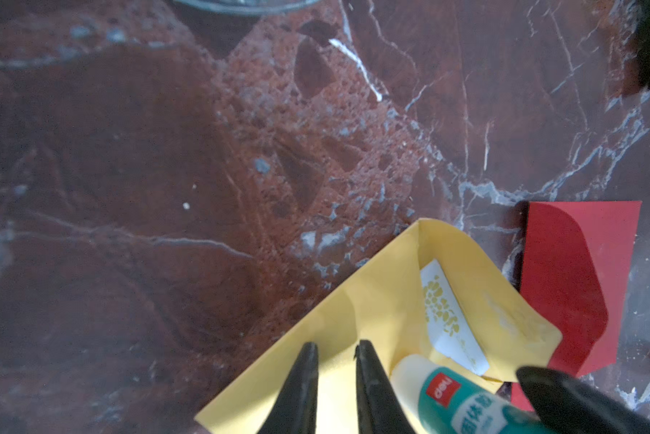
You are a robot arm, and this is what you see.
finger-to-yellow envelope at (385, 311) gap = 1.0 in
TCP centering move for the red envelope at (576, 277) = Right: 4.7 in, then up: 0.3 in
the red envelope at (576, 277) depth along approach from the jaw tips = 1.3 in
